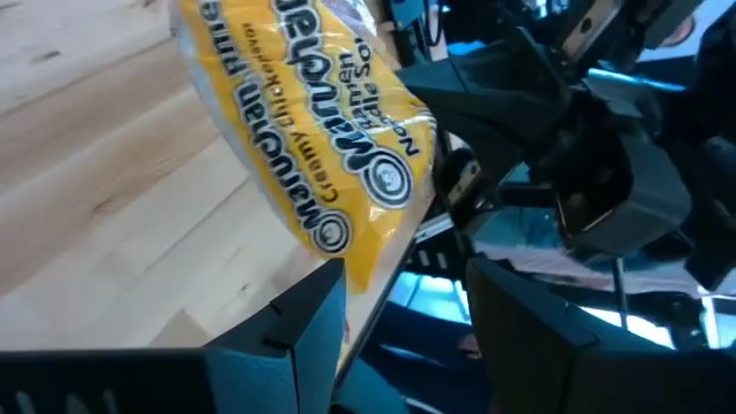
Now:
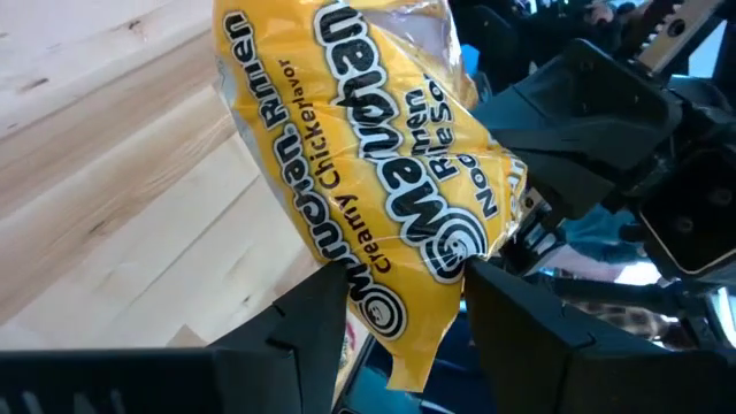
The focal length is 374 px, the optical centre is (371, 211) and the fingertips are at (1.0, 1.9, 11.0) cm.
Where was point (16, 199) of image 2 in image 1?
[24, 171]
